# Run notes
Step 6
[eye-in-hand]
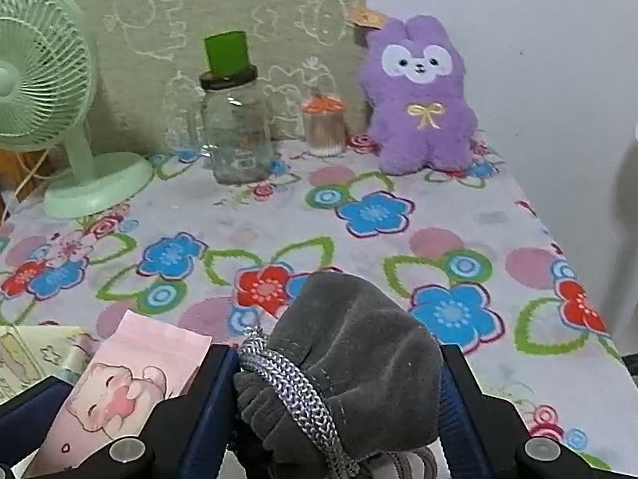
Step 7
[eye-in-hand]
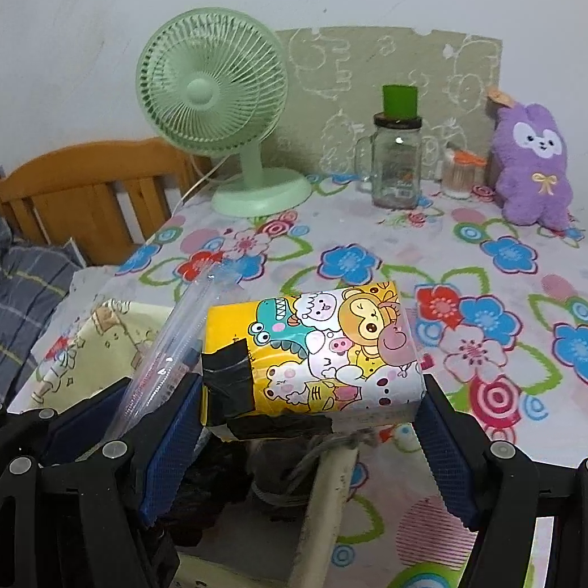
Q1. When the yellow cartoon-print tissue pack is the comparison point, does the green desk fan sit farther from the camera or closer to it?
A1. farther

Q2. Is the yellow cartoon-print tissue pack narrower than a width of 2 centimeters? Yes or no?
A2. no

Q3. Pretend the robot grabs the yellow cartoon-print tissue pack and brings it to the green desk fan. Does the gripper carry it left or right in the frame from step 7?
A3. left

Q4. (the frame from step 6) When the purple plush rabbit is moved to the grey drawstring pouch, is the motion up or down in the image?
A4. down

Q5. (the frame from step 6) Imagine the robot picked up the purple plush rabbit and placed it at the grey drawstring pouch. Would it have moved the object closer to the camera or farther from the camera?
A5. closer

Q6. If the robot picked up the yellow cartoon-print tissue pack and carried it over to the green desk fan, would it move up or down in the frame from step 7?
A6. up

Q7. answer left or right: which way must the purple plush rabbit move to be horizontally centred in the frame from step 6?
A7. left

